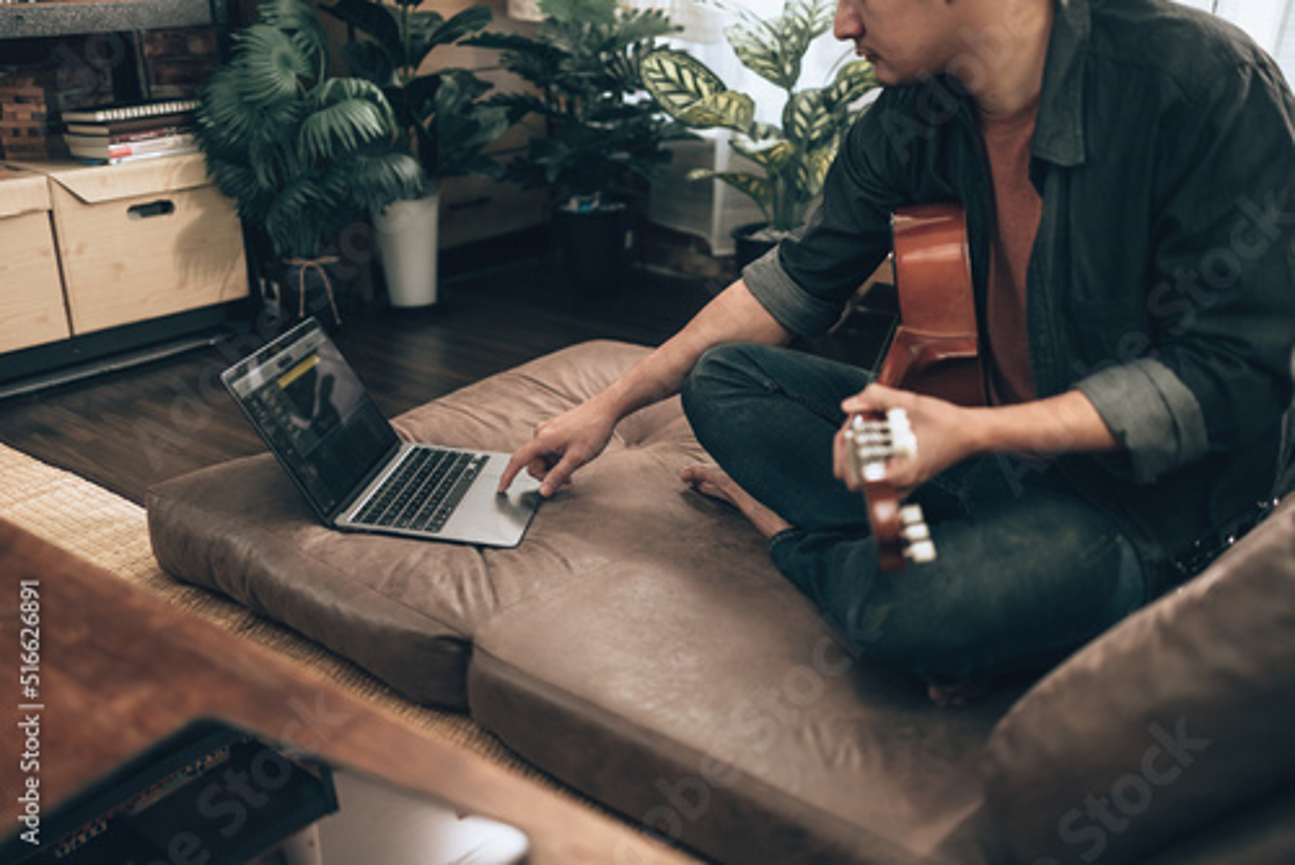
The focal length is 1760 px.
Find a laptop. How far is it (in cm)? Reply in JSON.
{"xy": [369, 451], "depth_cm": 240.6}
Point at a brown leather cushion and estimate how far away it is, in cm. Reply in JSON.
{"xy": [402, 576], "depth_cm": 215.8}
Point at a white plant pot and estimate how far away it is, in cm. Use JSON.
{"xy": [410, 249], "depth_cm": 390.2}
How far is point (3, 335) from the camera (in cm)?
323.8
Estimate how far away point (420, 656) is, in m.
2.10
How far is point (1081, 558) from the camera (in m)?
1.84
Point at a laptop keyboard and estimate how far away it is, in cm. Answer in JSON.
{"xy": [423, 490], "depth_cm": 235.3}
